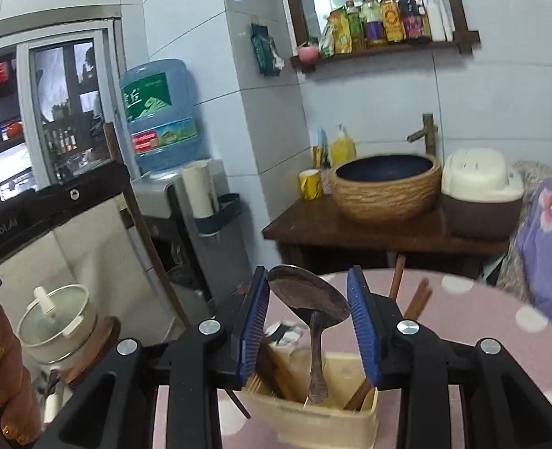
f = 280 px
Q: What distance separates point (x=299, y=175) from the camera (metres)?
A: 1.168
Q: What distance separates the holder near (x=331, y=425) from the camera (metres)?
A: 0.230
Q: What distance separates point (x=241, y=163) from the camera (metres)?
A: 0.990
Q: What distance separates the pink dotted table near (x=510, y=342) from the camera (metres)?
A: 0.319
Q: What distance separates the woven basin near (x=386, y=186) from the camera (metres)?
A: 0.718
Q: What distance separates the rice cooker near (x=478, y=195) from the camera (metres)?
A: 0.528
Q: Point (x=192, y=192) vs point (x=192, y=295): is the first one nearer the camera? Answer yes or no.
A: yes
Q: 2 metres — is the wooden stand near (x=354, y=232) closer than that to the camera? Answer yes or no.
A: yes
